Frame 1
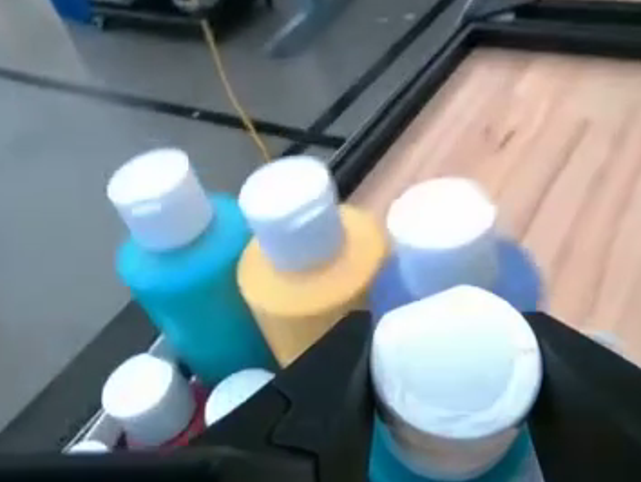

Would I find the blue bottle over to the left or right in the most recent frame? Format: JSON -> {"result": "left"}
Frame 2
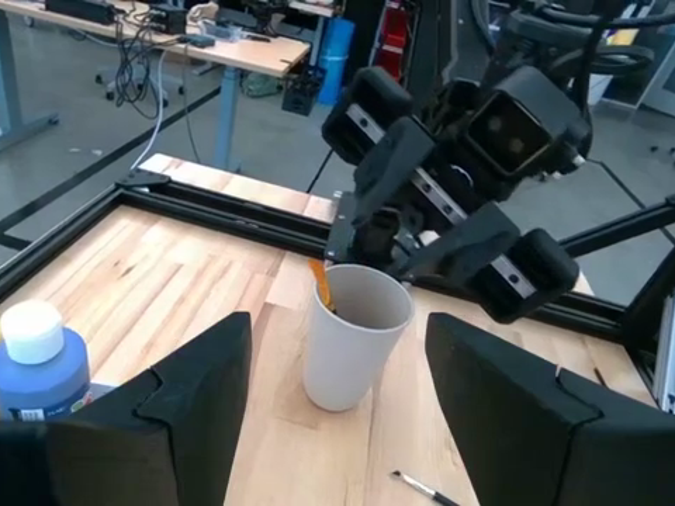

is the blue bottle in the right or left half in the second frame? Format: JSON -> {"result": "left"}
